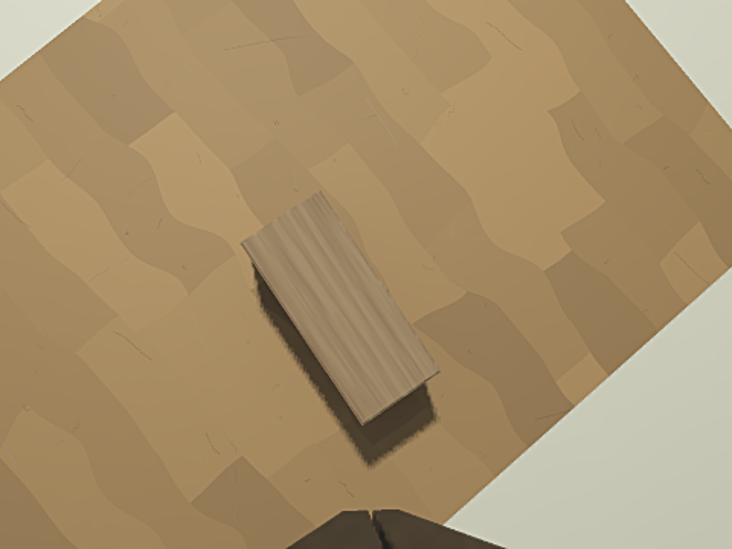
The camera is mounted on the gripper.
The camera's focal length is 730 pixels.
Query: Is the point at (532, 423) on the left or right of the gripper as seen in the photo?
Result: Right
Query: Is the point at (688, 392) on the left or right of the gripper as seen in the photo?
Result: Right
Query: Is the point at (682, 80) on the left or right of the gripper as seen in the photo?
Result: Right
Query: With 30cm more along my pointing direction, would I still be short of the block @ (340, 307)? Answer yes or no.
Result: No
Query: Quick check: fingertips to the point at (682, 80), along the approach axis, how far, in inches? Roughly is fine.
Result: 8in
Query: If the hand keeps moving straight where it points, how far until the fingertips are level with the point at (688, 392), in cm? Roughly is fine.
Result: 20cm
